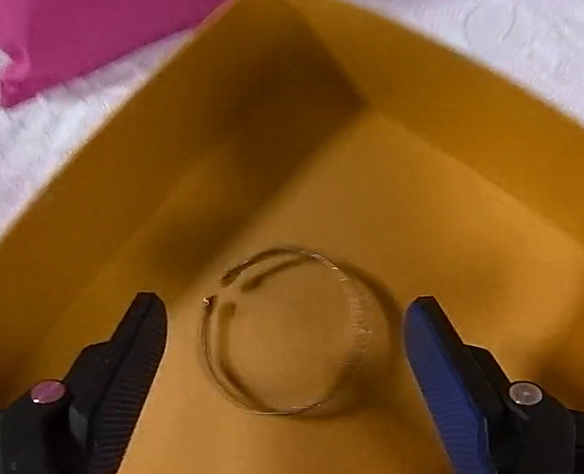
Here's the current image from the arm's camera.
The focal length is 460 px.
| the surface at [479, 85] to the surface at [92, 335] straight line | 0.182 m |
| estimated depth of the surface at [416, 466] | 0.148 m |
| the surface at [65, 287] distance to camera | 0.185 m |
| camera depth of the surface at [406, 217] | 0.182 m |
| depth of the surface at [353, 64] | 0.181 m |
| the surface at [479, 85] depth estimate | 0.137 m |
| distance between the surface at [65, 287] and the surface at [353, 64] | 0.156 m |
